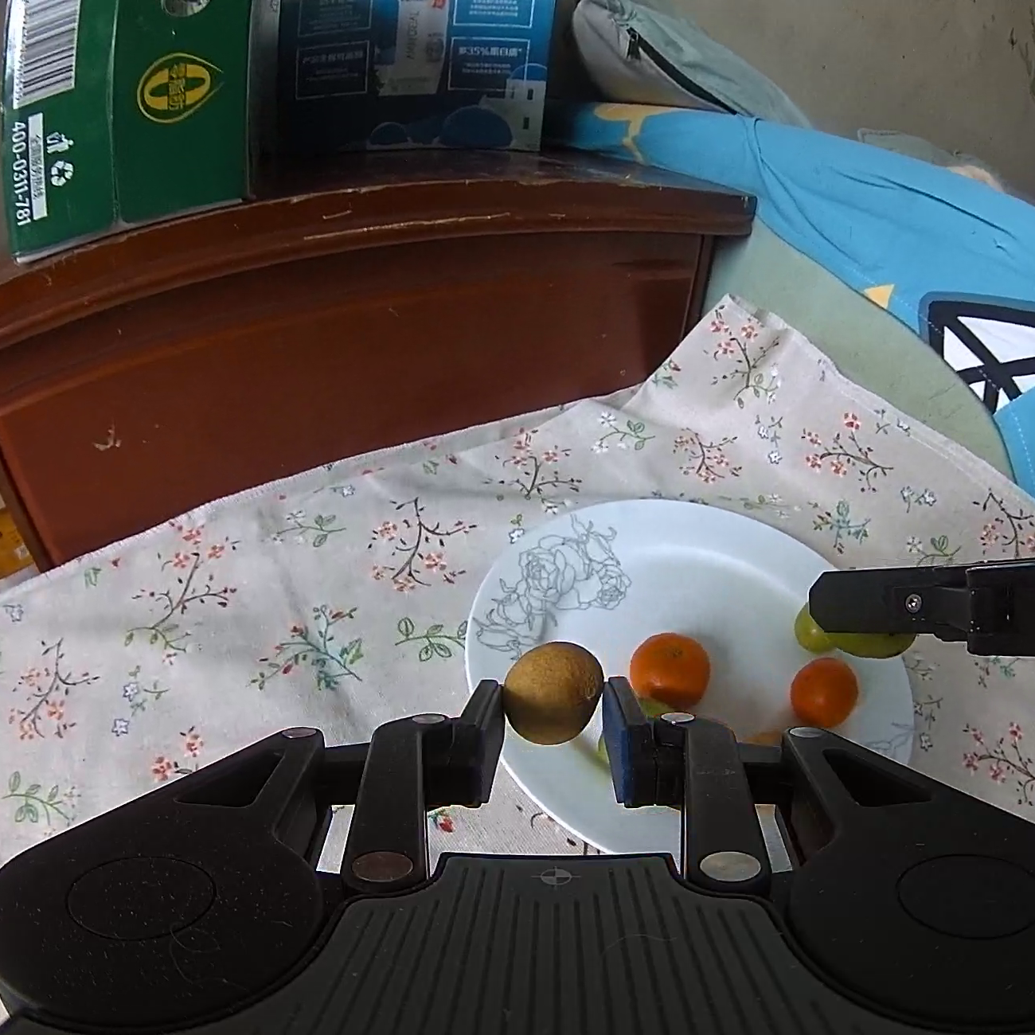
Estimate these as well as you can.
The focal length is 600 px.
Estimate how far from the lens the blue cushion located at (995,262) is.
roughly 21.5cm

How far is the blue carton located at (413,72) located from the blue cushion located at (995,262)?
roughly 44.0cm

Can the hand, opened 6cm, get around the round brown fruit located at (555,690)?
yep

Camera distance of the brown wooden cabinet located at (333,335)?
roughly 26.5cm

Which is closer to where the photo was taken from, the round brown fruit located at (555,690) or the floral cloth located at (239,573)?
the round brown fruit

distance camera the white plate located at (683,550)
roughly 30.4cm

